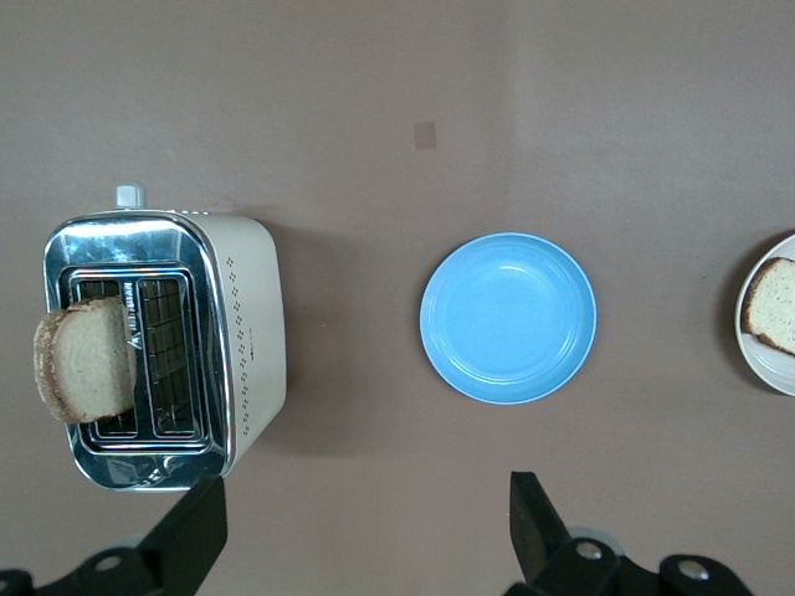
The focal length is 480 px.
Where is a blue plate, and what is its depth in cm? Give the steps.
Position in the image: (509, 304)
Endpoints: (420, 318), (595, 318)
Span in the image = 595 − 420 = 175 px
True span ≈ 19.8 cm
Distance from the camera = focal length × true span ÷ span in the image = 480 × 19.8 ÷ 175 = 54.3 cm
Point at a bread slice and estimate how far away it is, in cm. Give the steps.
Position in the image: (83, 356)
Endpoints: (73, 304), (95, 420)
Span in the image = √((95 − 73)² + (420 − 304)²) = 118 px
True span ≈ 9.7 cm
Distance from the camera = focal length × true span ÷ span in the image = 480 × 9.7 ÷ 118 = 39.5 cm
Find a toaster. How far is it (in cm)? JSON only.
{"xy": [194, 273], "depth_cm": 39.4}
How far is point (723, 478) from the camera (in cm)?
58.3
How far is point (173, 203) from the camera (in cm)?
56.4
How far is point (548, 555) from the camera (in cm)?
11.3
